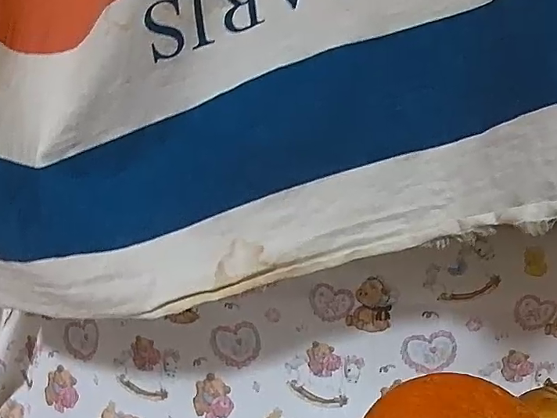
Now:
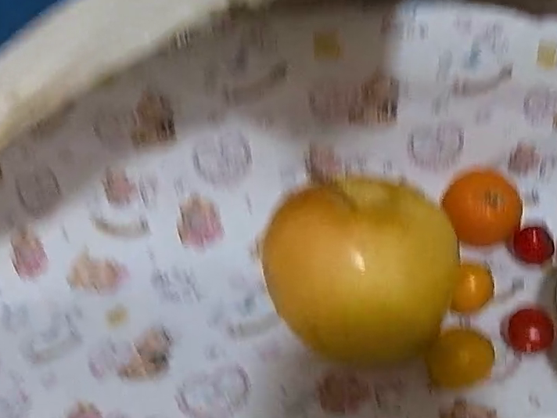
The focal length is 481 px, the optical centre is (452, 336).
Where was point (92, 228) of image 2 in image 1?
[288, 391]
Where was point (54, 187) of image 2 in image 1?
[254, 343]
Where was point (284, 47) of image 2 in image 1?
[499, 259]
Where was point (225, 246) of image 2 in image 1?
out of view
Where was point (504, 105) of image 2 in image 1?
out of view
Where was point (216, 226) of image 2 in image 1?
hidden
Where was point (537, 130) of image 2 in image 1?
out of view
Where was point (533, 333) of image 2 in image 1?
out of view
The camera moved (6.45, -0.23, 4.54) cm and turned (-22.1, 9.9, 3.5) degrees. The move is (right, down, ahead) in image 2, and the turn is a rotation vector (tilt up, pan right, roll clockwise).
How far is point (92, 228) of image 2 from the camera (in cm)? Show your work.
Same point in image 1: (288, 391)
Lens distortion: too large to triangulate
Estimated depth ≈ 23.9 cm
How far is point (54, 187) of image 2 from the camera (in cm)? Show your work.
Same point in image 1: (254, 343)
Lens distortion: too large to triangulate
Estimated depth ≈ 21.3 cm
